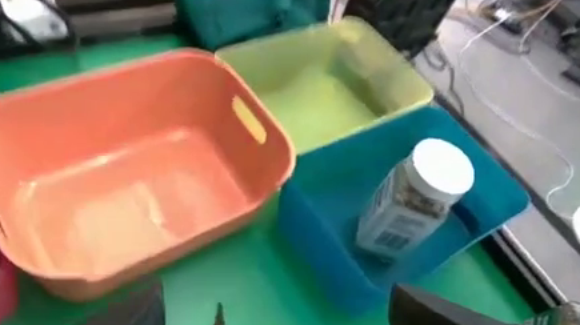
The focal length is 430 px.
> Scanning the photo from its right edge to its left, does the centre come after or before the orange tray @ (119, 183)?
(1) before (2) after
1
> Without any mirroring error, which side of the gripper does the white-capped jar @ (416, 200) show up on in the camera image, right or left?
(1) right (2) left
1
